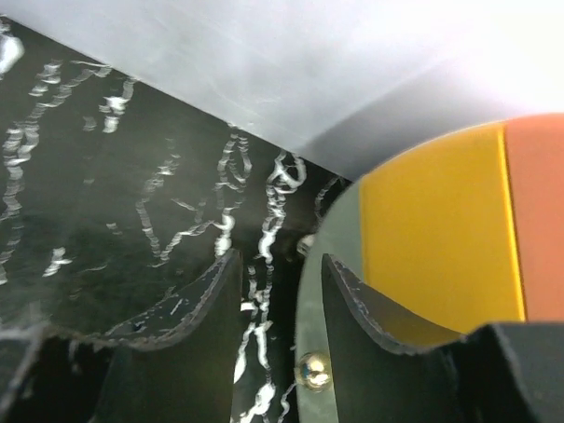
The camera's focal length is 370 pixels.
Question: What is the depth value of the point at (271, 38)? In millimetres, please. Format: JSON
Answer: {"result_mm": 188}

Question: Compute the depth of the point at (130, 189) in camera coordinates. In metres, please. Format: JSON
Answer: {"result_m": 0.237}

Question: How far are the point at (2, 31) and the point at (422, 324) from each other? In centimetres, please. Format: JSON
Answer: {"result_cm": 27.8}

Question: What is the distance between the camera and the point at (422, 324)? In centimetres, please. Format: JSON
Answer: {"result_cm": 7.7}

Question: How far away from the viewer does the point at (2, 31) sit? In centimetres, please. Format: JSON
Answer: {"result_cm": 22.0}

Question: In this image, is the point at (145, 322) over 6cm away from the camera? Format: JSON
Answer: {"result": true}

